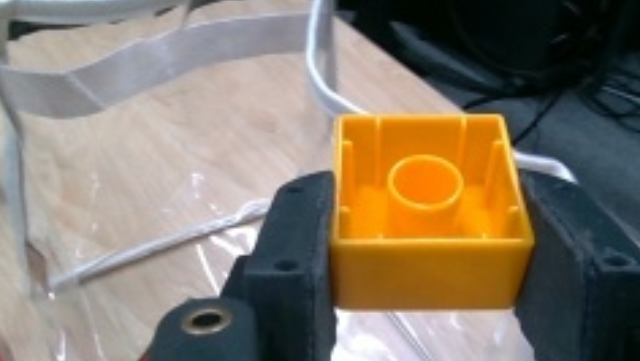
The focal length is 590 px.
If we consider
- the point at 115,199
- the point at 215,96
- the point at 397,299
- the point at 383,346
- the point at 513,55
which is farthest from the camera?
the point at 513,55

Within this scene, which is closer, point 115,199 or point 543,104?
point 115,199

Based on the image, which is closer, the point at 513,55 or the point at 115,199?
the point at 115,199

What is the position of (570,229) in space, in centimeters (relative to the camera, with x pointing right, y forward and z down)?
(3.5, 7.9, 0.7)

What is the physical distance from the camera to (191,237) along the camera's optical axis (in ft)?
1.399

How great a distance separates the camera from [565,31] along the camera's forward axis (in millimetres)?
1781

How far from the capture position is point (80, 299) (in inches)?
15.13

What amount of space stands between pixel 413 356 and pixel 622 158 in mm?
1537

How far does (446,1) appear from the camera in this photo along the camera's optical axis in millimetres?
1794

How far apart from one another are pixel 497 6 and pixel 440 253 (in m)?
1.783

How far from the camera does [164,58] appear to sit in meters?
0.314

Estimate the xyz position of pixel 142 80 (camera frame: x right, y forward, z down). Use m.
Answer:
(-0.088, 0.304, -0.050)

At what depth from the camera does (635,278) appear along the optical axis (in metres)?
0.067

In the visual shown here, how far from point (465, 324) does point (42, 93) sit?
28.1cm

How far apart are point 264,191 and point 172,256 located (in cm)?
9.0

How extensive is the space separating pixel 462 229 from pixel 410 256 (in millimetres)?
26

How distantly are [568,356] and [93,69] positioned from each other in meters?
0.250

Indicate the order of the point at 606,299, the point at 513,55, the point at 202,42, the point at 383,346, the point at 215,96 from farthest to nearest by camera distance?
1. the point at 513,55
2. the point at 215,96
3. the point at 383,346
4. the point at 202,42
5. the point at 606,299

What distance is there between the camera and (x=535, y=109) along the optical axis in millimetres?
1810

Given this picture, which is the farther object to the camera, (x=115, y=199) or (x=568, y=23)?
(x=568, y=23)

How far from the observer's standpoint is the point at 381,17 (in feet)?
6.027

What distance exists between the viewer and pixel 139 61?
30.1cm

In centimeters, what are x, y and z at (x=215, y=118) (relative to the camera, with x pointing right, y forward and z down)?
(-9.0, 52.8, -5.5)
